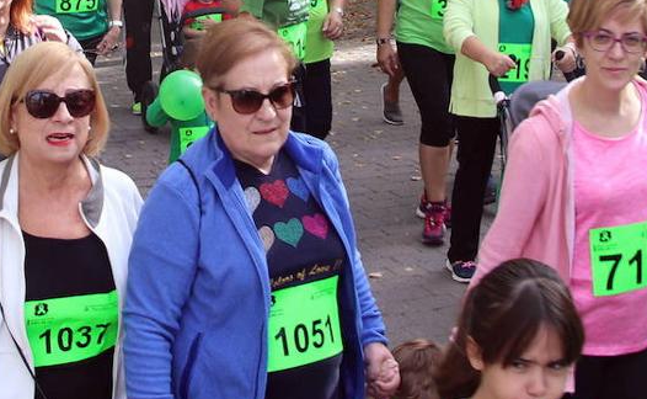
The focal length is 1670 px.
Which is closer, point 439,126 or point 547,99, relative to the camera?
point 547,99

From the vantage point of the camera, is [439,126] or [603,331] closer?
[603,331]

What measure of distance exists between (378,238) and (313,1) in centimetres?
139

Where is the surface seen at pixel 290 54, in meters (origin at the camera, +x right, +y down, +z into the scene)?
(-0.08, -0.36, 4.14)

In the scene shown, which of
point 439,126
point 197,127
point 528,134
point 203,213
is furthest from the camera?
point 439,126

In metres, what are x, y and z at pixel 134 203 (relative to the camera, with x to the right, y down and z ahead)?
(-0.48, 0.01, 4.25)

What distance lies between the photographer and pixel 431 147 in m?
9.20

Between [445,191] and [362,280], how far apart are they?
19.4 ft

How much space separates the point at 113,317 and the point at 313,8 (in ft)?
18.0

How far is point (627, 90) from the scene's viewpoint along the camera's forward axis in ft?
16.0

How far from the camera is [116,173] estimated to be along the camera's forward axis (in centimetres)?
423

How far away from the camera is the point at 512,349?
11.5ft

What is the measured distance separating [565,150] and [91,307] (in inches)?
57.2

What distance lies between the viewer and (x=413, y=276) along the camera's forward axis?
8.77m

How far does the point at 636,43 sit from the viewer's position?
4.68 m

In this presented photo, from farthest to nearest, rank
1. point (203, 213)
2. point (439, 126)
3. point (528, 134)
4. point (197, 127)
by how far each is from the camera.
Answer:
point (439, 126) → point (197, 127) → point (528, 134) → point (203, 213)

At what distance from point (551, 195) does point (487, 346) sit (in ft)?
3.99

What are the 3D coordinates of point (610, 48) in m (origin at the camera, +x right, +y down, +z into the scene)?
(0.80, -0.42, 4.66)

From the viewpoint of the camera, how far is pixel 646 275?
476 centimetres

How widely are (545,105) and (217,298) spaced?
1305 mm

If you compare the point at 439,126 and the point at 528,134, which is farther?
the point at 439,126

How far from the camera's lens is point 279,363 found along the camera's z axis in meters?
4.01

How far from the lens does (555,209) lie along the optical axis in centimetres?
469
